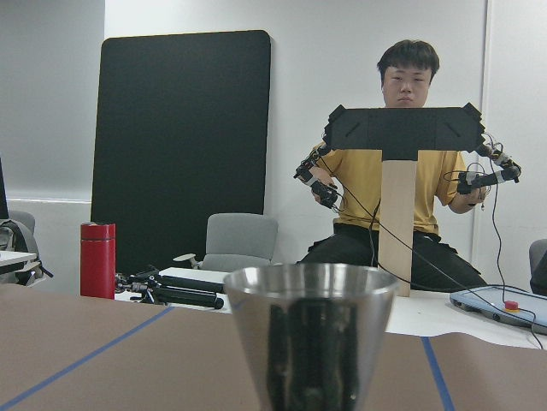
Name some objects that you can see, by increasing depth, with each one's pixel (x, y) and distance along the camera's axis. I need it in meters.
red cylindrical bottle: [97, 241], 0.764 m
gray office chair: [26, 218], 2.051 m
gray office chair: [234, 241], 2.322 m

